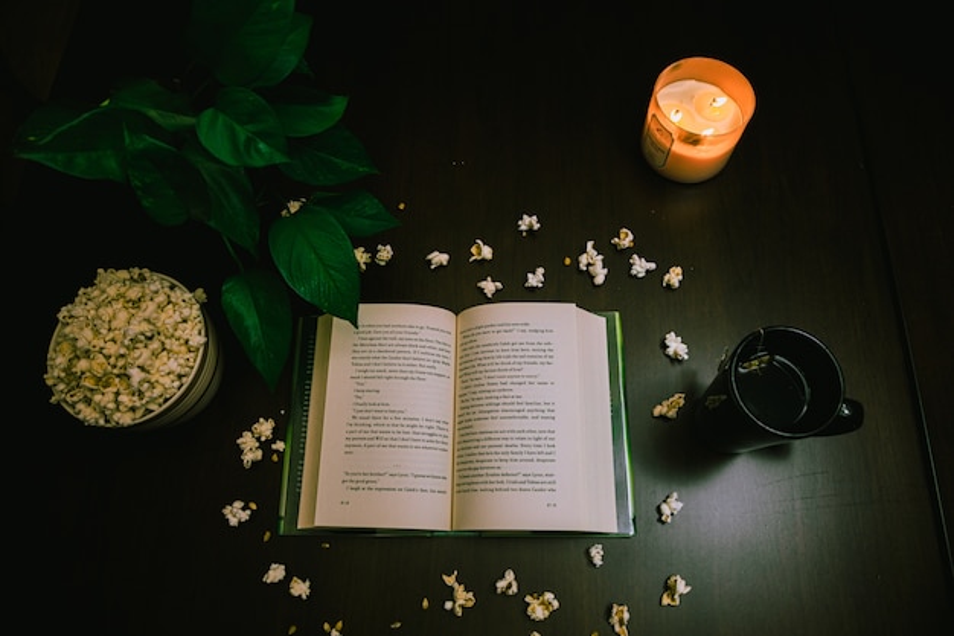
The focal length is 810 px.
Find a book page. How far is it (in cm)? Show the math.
Position in the image: (534, 421)
Opposite edges: (528, 302), (540, 528)
Size in the image = sqrt((540 - 528)^2 + (528 - 302)^2) = 226 px
Physical size: about 19.3 cm
Depth = focal length * physical size / size in the image = 810 * 19.3 / 226 = 69.2 cm
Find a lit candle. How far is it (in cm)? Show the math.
Position in the image: (695, 118)
Opposite edges: (668, 177), (724, 63)
Size in the image = sqrt((724 - 668)^2 + (177 - 63)^2) = 127 px
Physical size: about 11.7 cm
Depth = focal length * physical size / size in the image = 810 * 11.7 / 127 = 74.6 cm
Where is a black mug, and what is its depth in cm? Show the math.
Position in the image: (774, 394)
Opposite edges: (694, 414), (843, 377)
Size in the image = sqrt((843 - 694)^2 + (414 - 377)^2) = 154 px
Physical size: about 12.3 cm
Depth = focal length * physical size / size in the image = 810 * 12.3 / 154 = 64.7 cm
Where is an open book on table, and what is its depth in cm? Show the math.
Position in the image: (459, 421)
Opposite edges: (288, 427), (624, 418)
Size in the image = sqrt((624 - 288)^2 + (427 - 418)^2) = 336 px
Physical size: about 28.9 cm
Depth = focal length * physical size / size in the image = 810 * 28.9 / 336 = 69.7 cm
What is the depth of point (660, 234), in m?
0.771
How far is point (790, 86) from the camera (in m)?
0.818
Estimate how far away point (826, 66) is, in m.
0.824
